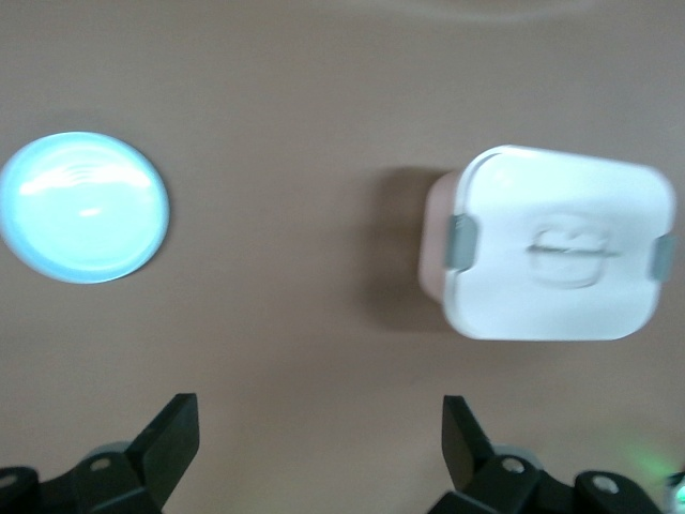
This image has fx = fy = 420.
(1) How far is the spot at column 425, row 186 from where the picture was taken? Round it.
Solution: 63 centimetres
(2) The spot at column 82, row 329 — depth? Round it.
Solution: 54 centimetres
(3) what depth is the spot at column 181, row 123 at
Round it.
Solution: 54 centimetres
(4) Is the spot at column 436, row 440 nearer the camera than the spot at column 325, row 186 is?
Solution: no
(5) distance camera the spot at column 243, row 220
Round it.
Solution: 57 centimetres
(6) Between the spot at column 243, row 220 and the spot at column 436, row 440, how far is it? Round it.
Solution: 49 centimetres
